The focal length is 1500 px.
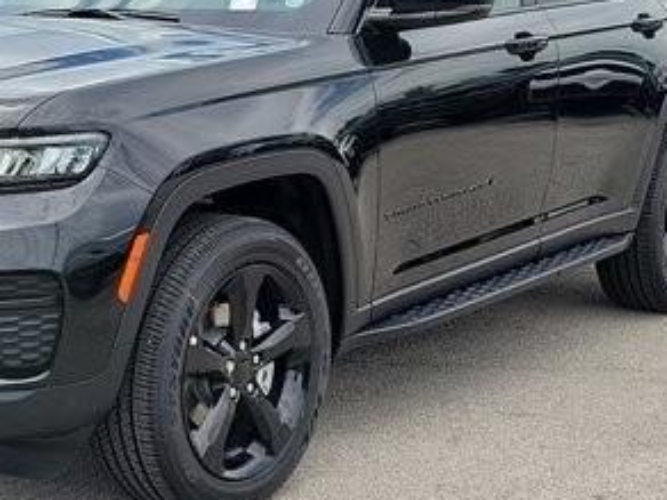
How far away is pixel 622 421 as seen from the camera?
4.93 m

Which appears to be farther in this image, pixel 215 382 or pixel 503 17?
pixel 503 17

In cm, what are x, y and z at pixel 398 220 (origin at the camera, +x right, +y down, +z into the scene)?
(19, -9, 448)

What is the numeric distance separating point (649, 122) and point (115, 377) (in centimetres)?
301

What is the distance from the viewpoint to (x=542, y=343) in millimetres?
5861

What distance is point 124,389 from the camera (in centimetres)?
367

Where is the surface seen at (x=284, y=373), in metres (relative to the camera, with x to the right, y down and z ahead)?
(-0.14, 0.34, 4.17)

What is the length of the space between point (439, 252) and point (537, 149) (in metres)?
0.66

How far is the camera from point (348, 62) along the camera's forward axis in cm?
428

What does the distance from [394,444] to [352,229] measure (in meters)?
0.77

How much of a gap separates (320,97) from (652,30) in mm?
2206

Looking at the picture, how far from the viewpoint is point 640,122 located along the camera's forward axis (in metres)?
5.83

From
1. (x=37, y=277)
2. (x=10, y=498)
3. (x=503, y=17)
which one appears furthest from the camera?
(x=503, y=17)

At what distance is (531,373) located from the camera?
5.46 m

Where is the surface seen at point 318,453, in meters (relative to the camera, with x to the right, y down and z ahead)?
(-0.05, 0.61, 4.55)

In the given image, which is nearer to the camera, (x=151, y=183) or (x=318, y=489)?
(x=151, y=183)

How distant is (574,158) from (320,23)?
1.43 m

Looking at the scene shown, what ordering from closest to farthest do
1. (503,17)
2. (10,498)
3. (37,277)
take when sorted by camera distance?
(37,277) < (10,498) < (503,17)

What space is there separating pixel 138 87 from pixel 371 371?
2.05 meters

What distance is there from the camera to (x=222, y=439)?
393 cm

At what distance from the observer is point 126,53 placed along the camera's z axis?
392 centimetres

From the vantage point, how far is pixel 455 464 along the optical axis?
176 inches

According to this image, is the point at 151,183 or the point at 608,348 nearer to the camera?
the point at 151,183
